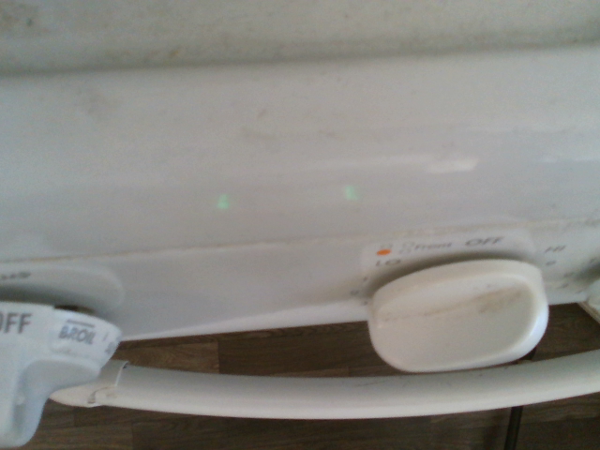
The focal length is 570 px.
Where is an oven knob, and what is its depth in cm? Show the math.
Pixel: (470, 314)
Opposite edges: (370, 329), (547, 303)
Size in the image = sqrt((547 - 370)^2 + (329 - 303)^2) = 179 px
Physical size ≈ 5.0 cm
Distance from the camera = focal length * physical size / size in the image = 570 * 5.0 / 179 = 15.9 cm
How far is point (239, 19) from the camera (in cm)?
11.5
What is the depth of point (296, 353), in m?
1.01
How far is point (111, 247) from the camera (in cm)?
12.6
